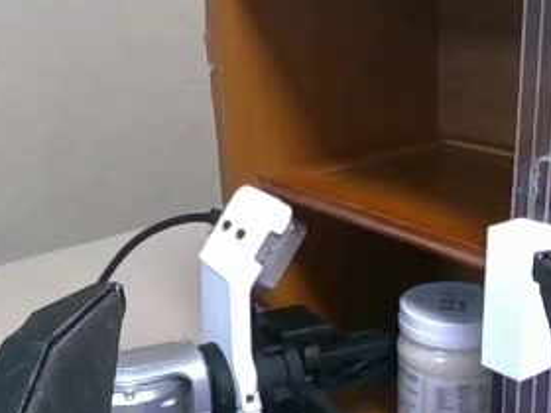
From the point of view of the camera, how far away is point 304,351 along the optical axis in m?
0.386

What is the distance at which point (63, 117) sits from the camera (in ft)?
2.467

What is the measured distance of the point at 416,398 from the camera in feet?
1.215

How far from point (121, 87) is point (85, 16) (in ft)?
0.255

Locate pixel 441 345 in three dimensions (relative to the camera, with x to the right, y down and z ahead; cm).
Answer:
(7.7, 6.5, 36.1)

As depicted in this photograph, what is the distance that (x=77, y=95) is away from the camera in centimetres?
75.3

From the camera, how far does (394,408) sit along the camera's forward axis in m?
0.427

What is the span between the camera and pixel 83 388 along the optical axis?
89 mm

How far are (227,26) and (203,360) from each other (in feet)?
0.540

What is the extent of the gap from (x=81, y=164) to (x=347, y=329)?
15.29 inches

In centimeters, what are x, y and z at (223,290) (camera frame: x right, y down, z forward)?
(-2.5, 4.0, 36.4)

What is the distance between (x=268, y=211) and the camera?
1.218ft

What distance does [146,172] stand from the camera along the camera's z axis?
81.5 centimetres

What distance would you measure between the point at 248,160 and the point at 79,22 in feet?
1.365

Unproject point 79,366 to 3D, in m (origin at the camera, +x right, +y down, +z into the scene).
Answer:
(-0.023, 0.019, 0.089)

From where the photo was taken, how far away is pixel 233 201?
1.249 feet
